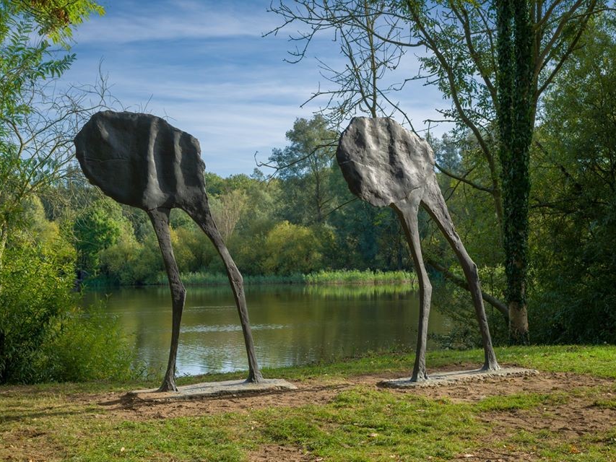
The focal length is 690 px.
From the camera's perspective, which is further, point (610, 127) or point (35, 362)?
point (610, 127)

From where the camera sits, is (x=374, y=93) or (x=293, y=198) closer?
(x=374, y=93)

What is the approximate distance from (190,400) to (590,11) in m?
10.7

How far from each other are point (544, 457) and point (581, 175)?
9.91 meters

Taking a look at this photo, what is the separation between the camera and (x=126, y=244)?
43.6 metres

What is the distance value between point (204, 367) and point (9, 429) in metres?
8.38

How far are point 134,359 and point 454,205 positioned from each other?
13.6m

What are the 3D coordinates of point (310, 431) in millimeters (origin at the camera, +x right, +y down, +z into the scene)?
(23, 1659, 5677)

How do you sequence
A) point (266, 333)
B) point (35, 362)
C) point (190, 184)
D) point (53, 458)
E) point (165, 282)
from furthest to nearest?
1. point (165, 282)
2. point (266, 333)
3. point (35, 362)
4. point (190, 184)
5. point (53, 458)

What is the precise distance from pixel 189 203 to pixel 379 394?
9.22ft

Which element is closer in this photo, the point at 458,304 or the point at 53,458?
the point at 53,458

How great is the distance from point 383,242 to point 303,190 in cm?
971

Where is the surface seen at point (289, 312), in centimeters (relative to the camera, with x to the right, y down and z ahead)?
(-67, 302, 2548)

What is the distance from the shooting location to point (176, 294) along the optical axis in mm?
7187

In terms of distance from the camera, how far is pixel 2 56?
8722 mm

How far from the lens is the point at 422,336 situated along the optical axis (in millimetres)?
7504

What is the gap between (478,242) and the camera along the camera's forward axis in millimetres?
15326

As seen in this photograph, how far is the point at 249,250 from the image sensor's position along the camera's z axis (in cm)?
4364

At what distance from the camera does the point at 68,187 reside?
34.1 ft

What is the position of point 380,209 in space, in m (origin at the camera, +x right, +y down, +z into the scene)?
(2.97, -0.87, 28.03)

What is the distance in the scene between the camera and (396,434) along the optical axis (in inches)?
222

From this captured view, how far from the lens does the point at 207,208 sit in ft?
24.6

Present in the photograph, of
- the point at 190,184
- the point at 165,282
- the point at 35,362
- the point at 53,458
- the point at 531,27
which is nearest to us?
the point at 53,458
